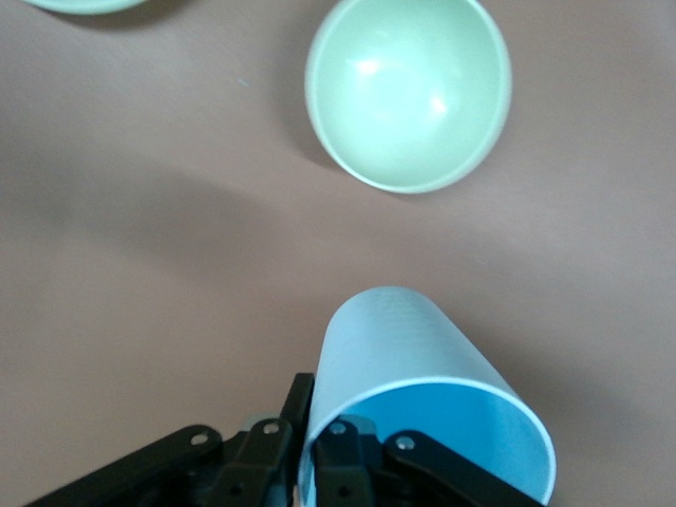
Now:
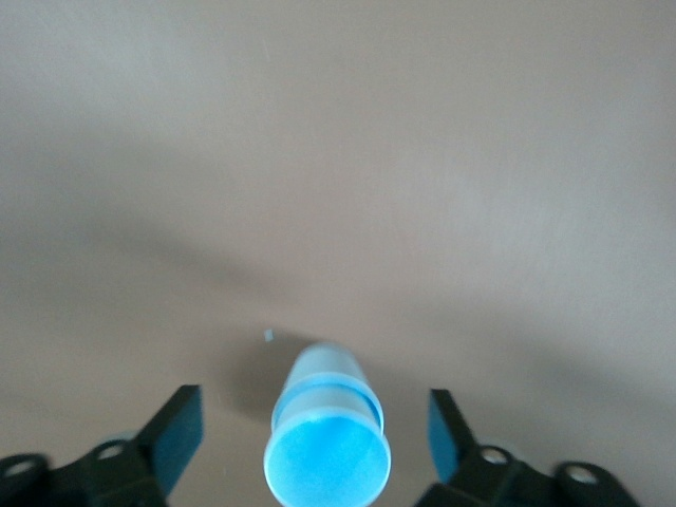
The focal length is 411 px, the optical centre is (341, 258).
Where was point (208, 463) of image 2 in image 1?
out of view
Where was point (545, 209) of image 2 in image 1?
out of view
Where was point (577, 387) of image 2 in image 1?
out of view
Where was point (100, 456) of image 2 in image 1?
on the gripper
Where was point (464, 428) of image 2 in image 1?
on the gripper
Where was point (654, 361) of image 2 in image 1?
out of view
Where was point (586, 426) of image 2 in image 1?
out of view
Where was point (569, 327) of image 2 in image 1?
out of view
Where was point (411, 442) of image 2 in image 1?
out of view
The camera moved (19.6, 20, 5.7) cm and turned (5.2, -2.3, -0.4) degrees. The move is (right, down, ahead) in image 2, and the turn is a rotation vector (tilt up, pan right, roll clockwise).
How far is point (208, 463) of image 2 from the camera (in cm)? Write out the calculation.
Match in image 1: out of view, so can't triangulate
Depth by eye ≈ 36.3 cm
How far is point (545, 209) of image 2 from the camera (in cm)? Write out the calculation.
Match in image 1: out of view, so can't triangulate
Depth by eye ≈ 33.4 cm
